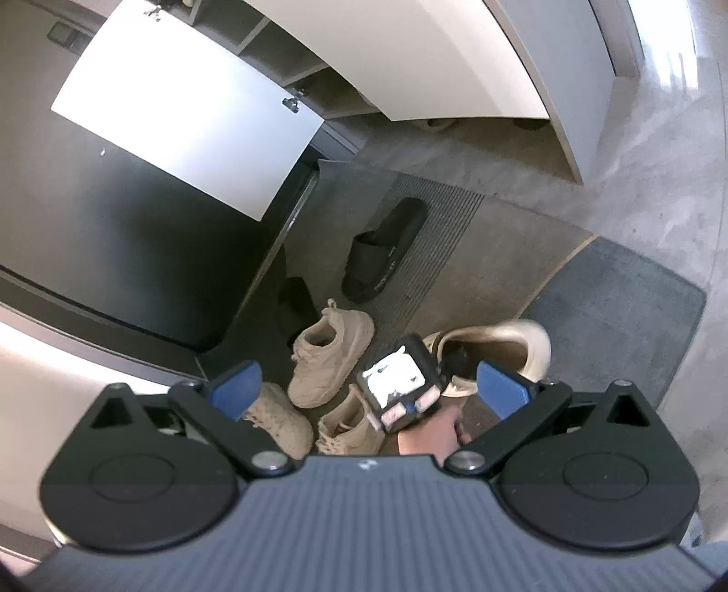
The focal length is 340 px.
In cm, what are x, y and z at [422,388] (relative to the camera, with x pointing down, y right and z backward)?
(9.0, 4.5, -28.8)

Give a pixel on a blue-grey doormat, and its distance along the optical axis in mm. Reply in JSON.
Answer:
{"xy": [614, 296], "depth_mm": 431}

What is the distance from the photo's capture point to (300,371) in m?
0.748

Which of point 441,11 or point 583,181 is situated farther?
point 583,181

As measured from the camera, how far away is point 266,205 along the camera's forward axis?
1.005 meters

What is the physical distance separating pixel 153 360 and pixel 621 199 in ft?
4.507

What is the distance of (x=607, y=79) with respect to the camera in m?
0.479

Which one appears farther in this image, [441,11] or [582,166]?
[582,166]

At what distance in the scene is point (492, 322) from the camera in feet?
1.876

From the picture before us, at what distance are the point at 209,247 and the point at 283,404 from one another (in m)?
0.654

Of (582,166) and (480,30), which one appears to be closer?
(480,30)

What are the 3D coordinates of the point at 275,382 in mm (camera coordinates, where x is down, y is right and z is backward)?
(283, -284, -948)

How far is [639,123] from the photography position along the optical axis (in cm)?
45.5

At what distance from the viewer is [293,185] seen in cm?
121.2

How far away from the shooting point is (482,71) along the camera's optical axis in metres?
0.406

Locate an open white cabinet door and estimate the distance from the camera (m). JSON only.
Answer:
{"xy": [182, 105], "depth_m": 0.738}

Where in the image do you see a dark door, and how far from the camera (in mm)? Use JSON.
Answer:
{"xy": [114, 228], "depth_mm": 913}

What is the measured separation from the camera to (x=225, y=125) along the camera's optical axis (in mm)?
831

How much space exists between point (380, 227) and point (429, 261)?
0.165 m

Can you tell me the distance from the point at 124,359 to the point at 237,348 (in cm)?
43.3
